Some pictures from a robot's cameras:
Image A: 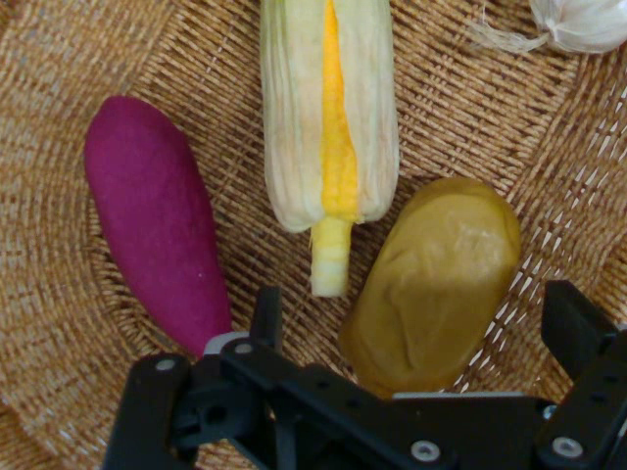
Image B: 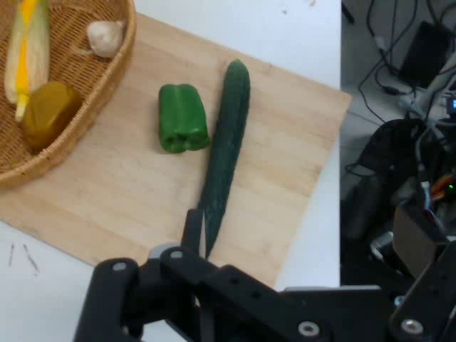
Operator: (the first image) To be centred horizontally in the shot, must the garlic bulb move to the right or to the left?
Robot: Left.
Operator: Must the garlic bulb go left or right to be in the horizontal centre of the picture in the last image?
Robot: Right.
